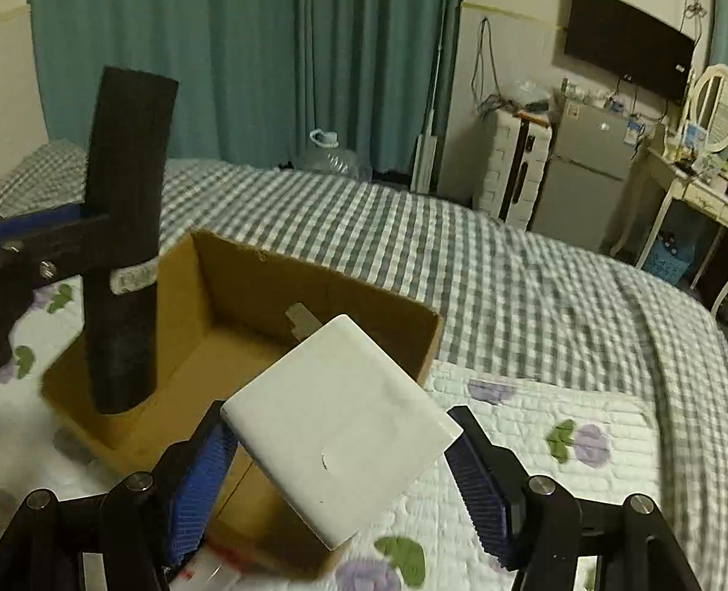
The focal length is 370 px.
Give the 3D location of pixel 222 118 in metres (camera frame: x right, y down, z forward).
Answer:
(-0.633, -0.818, 1.489)

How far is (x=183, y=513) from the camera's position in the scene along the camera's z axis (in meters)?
0.07

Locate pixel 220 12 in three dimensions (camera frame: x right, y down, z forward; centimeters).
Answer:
(-59.1, -124.2, 118.6)

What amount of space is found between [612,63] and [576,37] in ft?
0.75

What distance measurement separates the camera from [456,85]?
1.80 meters

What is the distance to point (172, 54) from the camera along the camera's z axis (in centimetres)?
105.7

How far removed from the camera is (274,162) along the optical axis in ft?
6.74

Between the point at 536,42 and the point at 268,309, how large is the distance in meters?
2.04

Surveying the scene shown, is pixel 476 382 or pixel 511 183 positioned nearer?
pixel 476 382

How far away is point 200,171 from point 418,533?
0.60 metres

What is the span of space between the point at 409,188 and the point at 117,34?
6.011ft

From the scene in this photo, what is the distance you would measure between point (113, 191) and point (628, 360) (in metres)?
0.48

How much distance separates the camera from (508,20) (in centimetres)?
146.3

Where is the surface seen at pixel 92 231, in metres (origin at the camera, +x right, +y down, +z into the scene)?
(-0.093, -0.024, 0.103)

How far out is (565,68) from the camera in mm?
1495

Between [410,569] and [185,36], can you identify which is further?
[185,36]

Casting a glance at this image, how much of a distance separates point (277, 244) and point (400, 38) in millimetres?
1936

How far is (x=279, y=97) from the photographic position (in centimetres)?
190.1

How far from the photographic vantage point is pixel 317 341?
4.37 inches

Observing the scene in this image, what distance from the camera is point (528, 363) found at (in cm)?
35.1

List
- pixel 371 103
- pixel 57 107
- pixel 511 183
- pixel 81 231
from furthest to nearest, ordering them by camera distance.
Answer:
pixel 371 103 → pixel 511 183 → pixel 57 107 → pixel 81 231

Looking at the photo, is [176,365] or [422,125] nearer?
[176,365]

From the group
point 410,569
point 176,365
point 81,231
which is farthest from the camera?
point 176,365
